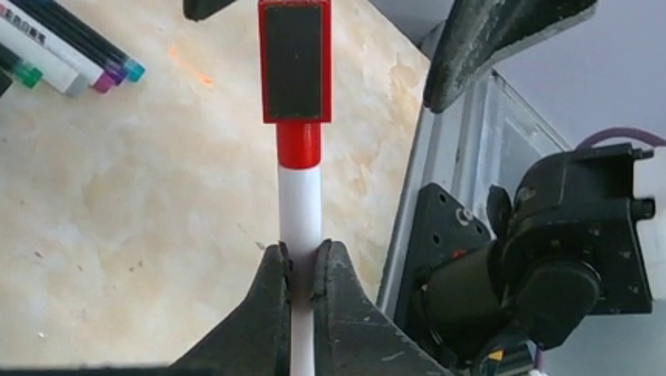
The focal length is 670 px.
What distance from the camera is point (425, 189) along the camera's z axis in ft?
1.597

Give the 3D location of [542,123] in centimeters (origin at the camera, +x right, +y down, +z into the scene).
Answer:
(21.0, -6.6, 67.8)

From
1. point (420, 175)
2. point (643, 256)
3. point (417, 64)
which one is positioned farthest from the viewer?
point (417, 64)

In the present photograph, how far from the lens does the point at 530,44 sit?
168 millimetres

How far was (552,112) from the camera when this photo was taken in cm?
68.2

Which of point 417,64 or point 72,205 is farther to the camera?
point 417,64

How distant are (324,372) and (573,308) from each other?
289 mm

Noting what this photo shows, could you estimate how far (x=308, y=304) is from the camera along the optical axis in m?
0.109

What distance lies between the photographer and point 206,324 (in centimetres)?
32.3

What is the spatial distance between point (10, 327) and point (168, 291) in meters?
0.075

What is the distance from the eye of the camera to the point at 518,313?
358 mm

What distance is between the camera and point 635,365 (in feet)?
1.936

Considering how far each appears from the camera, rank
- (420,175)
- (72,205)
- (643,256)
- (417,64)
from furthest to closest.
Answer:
(417,64), (420,175), (643,256), (72,205)

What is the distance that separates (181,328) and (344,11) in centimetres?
31.2

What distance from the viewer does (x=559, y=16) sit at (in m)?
0.174

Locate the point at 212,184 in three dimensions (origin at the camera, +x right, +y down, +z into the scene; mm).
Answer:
(-65, -2, 362)

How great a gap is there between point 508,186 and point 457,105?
0.271 feet

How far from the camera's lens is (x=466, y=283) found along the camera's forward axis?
396 mm

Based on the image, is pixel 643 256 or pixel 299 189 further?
pixel 643 256

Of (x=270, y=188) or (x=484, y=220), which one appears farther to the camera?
(x=484, y=220)

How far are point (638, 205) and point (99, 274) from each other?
10.02 inches

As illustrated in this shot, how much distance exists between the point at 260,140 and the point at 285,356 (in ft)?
1.060

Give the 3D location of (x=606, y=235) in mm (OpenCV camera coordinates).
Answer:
(131, 23, 325)
